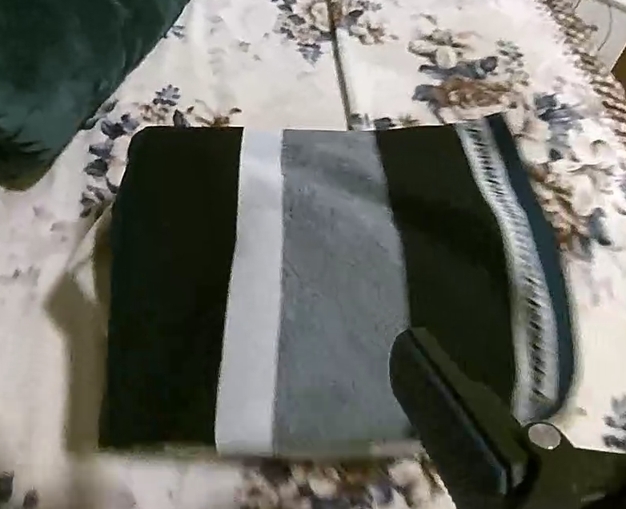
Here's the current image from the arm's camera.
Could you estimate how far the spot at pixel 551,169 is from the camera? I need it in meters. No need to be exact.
About 0.60 m from the camera.

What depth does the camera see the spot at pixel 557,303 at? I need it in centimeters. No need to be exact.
About 27 cm.

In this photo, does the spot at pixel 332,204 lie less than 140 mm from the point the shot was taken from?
No

